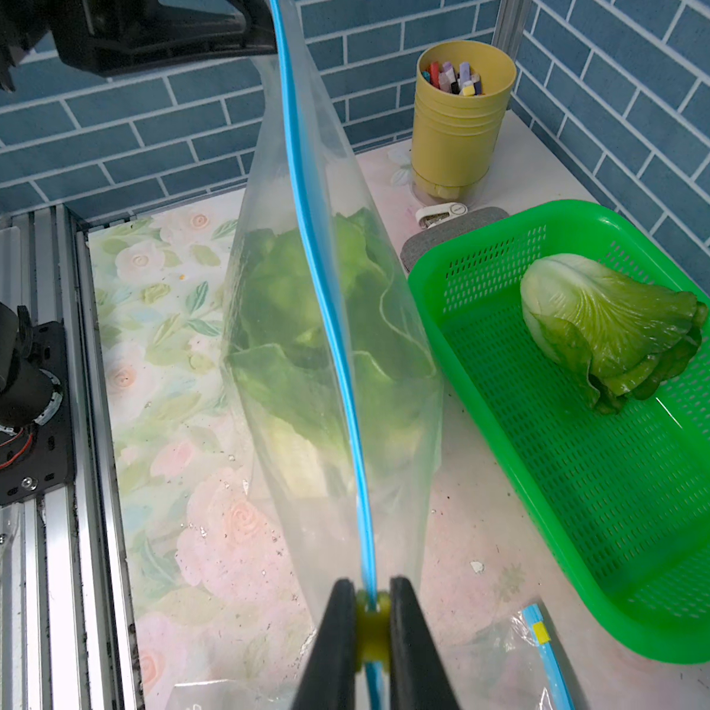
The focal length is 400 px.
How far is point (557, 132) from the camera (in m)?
0.627
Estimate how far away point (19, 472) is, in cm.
40.3
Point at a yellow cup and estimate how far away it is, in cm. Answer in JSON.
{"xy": [457, 122], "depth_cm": 46.4}
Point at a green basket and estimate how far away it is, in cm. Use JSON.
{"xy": [702, 501], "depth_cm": 39.9}
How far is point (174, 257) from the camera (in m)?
0.545
